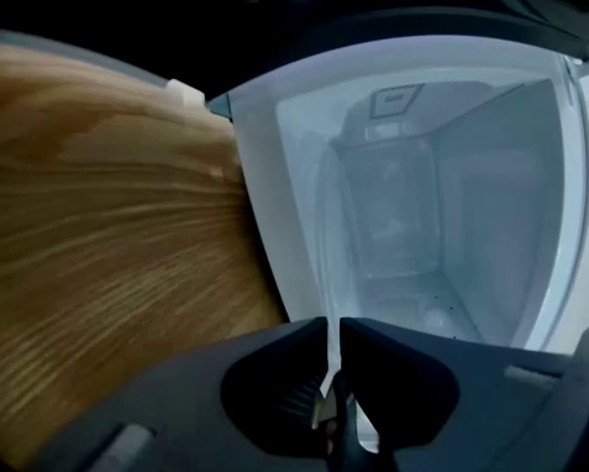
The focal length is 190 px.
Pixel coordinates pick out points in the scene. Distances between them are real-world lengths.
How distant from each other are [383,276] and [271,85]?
1.072ft

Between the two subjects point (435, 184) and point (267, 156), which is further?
point (435, 184)

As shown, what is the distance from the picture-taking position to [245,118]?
0.091 m

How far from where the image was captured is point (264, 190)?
3.93 inches

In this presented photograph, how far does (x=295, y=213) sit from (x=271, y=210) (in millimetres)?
14

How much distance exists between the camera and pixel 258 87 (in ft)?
0.273

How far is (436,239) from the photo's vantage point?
26.7 centimetres

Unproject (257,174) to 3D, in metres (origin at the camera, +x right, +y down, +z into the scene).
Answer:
(-0.020, -0.032, 0.098)

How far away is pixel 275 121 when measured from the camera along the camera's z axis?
86 millimetres

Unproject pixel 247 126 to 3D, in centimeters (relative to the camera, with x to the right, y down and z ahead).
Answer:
(-2.7, -5.7, 9.2)

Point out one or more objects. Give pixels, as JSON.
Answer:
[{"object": "glass turntable plate", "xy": [332, 248]}]

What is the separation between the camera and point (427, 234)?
0.271 metres

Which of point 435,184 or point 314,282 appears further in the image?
point 435,184

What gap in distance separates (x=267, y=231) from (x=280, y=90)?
0.246ft

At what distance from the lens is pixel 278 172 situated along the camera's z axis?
9.4cm

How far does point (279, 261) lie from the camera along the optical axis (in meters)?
0.110
